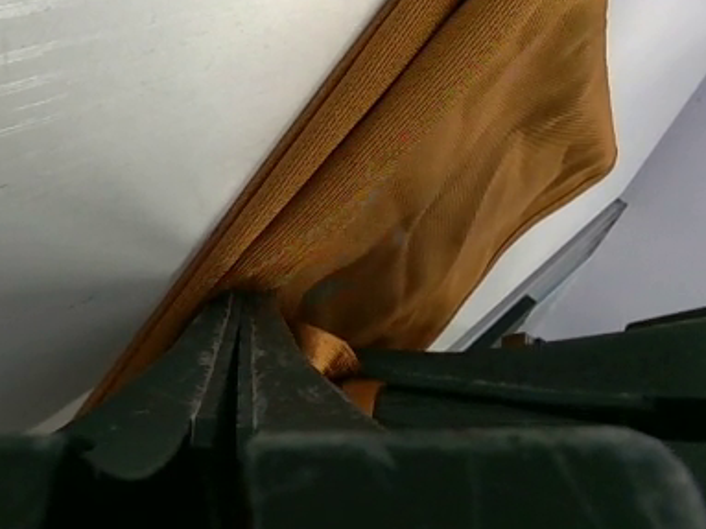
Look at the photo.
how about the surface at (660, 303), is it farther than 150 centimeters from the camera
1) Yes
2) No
2)
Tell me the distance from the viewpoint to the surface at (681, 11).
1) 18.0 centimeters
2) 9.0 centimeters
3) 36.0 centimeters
3)
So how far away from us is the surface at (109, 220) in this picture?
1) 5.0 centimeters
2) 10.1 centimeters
2)
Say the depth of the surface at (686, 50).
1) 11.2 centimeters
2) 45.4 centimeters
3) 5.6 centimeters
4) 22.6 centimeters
2)
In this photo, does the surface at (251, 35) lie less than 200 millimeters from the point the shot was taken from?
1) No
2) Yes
2)
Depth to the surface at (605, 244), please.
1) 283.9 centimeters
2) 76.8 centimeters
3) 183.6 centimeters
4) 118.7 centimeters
2)
